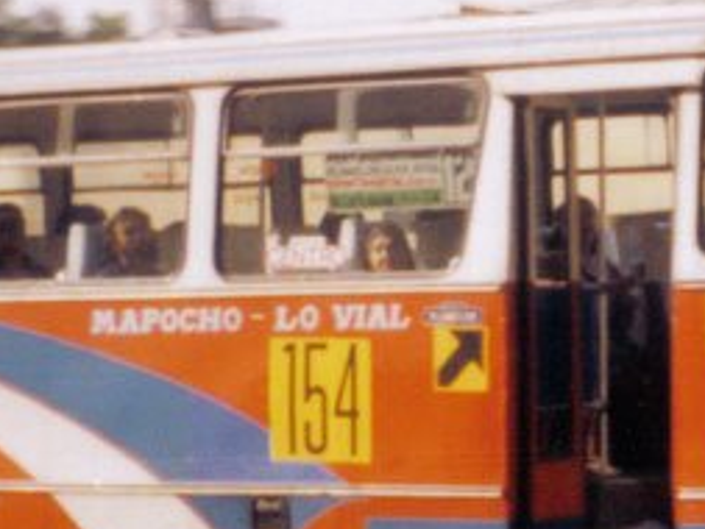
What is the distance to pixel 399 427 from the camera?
38.0ft

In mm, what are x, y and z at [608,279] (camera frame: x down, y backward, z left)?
(63, -11511, -1060)

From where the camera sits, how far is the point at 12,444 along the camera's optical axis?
1279cm

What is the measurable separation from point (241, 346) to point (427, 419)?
3.33ft

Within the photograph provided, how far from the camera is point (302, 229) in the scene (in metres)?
12.0

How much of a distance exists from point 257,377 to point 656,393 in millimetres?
1768

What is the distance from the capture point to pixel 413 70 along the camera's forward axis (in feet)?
38.4

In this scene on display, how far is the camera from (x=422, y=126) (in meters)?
11.7

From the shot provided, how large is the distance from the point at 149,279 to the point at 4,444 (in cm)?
109

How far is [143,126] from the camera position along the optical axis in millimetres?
12513

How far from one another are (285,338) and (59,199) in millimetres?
1480

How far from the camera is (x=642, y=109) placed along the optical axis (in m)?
11.3

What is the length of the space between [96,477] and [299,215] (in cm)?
155

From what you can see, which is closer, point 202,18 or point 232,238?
point 232,238

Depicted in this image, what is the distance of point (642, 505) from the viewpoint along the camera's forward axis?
11.4 m

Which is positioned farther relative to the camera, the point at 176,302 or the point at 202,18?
the point at 202,18

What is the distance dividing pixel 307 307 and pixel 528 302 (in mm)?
1034

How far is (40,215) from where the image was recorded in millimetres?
12853

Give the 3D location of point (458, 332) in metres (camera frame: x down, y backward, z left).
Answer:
(0.28, -11.43, -0.43)

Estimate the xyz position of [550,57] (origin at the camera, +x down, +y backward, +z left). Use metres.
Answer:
(-0.84, -11.30, -0.80)

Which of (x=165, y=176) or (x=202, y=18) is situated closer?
(x=165, y=176)
